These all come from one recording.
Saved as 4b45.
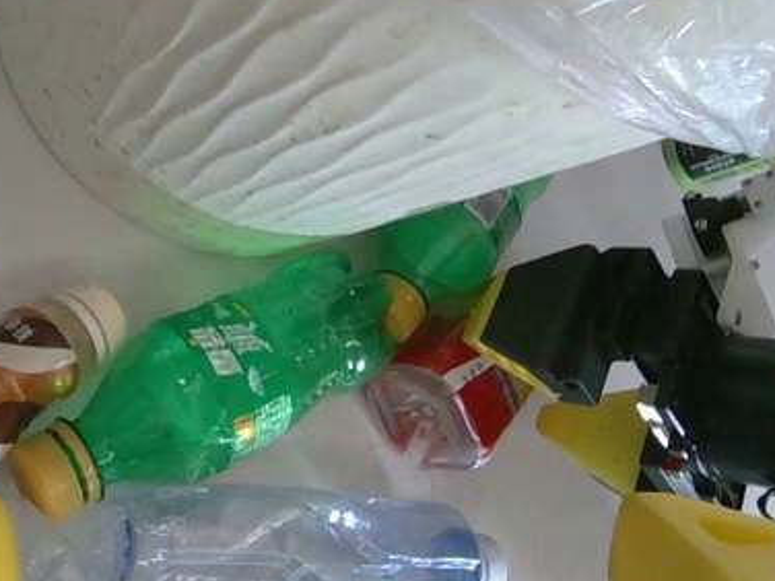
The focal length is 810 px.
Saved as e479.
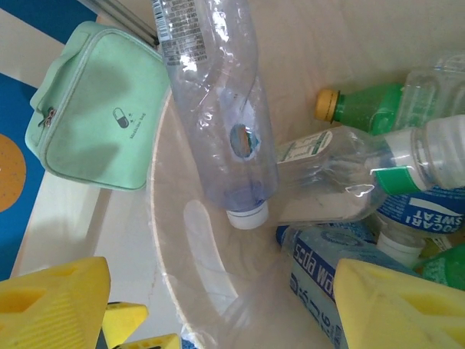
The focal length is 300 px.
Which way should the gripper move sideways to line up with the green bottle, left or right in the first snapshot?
Left
